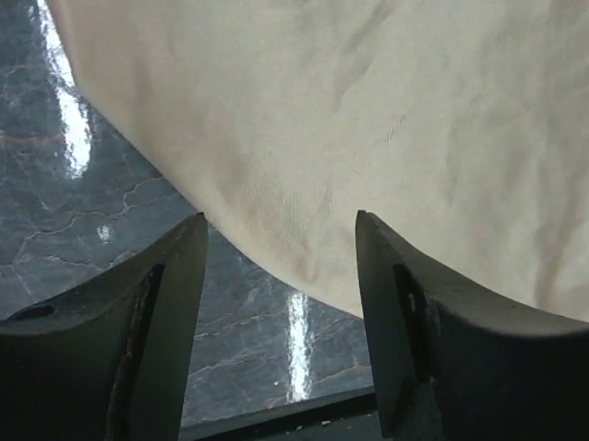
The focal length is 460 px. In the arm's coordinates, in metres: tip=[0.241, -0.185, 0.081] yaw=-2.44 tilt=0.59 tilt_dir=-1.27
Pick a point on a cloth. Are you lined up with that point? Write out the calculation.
Cloth: pixel (426, 54)
Where the gripper would land: (242, 159)
Error right in the picture ≈ 0.089 m
Error up in the picture ≈ 0.044 m
Picture right, in the arm's axes = (cos(yaw), sin(yaw)) = (cos(-2.44), sin(-2.44)) = (-0.764, -0.645)
Picture up, in the arm's axes = (-sin(yaw), cos(yaw)) = (0.645, -0.764)
Move = error right × picture right + error up × picture up = 0.089 × (-0.764, -0.645) + 0.044 × (0.645, -0.764) = (-0.040, -0.091) m
Goal = tip + move = (0.241, -0.185) + (-0.040, -0.091) = (0.201, -0.276) m
Distance to move = √((-0.040)² + (-0.091)²) = 0.099 m
Lined up (within 0.02 m)? 0.099 ≥ 0.02, so no
